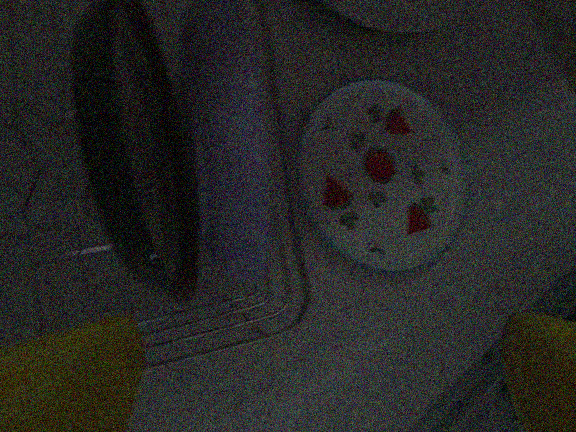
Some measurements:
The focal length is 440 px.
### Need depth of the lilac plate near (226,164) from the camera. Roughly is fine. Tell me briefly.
Maybe 21 centimetres.

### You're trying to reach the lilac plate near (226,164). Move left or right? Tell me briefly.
My answer: left.

